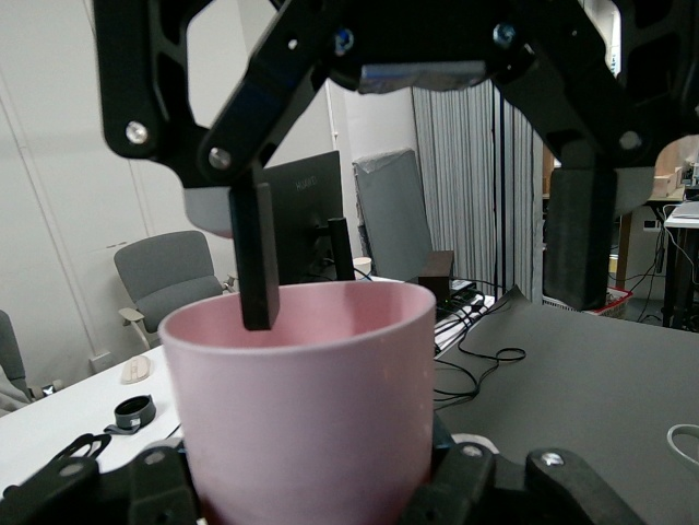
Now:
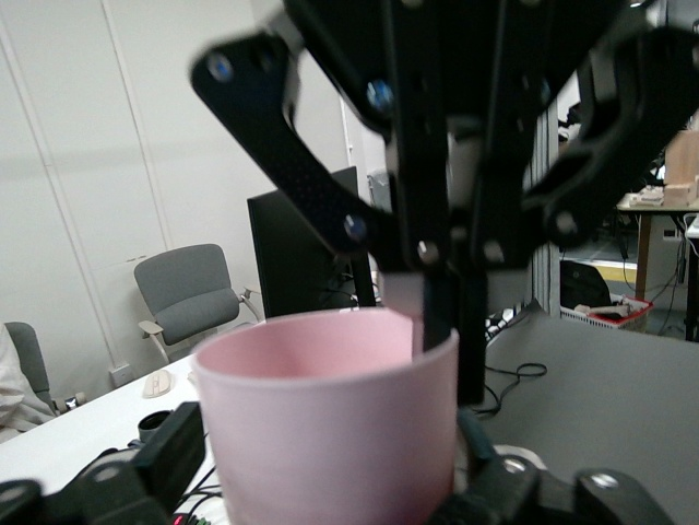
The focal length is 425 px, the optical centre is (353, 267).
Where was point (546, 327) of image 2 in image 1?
[527, 313]
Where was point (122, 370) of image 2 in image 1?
[103, 358]
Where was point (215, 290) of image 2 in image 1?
[198, 277]
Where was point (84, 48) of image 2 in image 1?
[59, 25]
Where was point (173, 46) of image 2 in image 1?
hidden
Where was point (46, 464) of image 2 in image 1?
[18, 450]
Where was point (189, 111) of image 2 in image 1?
hidden
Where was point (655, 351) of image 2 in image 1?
[631, 336]
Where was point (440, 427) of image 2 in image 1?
moved
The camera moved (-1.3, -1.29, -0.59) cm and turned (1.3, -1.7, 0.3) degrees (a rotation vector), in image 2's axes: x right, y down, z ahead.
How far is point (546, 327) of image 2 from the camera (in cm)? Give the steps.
Same point in image 1: (527, 313)
Lens distortion: small
Corrected for the turn = (527, 313) rotated by (-1.3, 1.7, -0.3) degrees = (543, 322)
Shift in y = 322 - 327 = -5 px, too small to triangulate
Depth ~ 108.8 cm
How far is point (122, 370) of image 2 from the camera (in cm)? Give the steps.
Same point in image 1: (103, 358)
Lens distortion: small
Corrected for the turn = (103, 358) rotated by (-1.3, 1.7, -0.3) degrees = (119, 368)
Shift in x = 119 - 122 = -3 px, too small to triangulate
Depth ~ 216.3 cm
